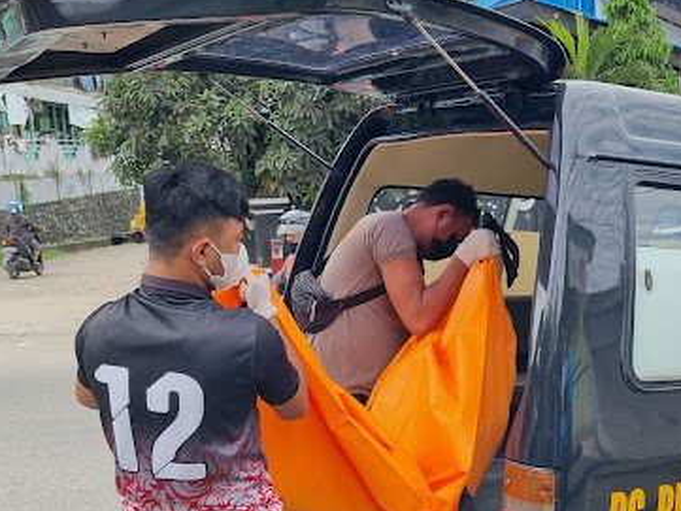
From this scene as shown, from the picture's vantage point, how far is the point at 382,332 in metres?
3.10

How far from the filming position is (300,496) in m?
2.53

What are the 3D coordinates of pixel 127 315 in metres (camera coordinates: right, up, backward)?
(-0.47, -0.14, -1.93)

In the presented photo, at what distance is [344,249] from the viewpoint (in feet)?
10.4

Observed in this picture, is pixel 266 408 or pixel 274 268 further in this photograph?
pixel 274 268

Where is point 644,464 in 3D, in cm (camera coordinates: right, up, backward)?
(80, -55, -217)

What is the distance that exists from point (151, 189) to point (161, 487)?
66 centimetres

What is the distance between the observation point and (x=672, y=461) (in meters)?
2.20

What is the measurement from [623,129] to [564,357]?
0.65 m

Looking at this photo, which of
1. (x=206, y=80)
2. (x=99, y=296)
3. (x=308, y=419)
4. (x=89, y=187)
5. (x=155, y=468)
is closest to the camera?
(x=155, y=468)

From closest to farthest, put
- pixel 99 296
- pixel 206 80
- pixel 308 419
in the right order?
1. pixel 308 419
2. pixel 206 80
3. pixel 99 296

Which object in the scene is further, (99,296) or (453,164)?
(99,296)

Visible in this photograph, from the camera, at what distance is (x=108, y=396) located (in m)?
1.95

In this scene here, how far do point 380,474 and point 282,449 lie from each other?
296mm

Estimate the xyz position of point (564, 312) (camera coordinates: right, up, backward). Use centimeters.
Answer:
(57, -14, -214)

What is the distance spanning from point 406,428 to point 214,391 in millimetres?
909

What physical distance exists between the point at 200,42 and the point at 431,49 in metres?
0.73

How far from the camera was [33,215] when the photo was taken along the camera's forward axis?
77.7 ft

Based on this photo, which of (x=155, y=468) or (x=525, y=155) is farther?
(x=525, y=155)

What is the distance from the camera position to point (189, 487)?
191 centimetres

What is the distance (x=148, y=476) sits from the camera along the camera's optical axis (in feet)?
6.31

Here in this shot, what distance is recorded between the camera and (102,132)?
989 cm

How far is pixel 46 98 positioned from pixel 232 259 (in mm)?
32835
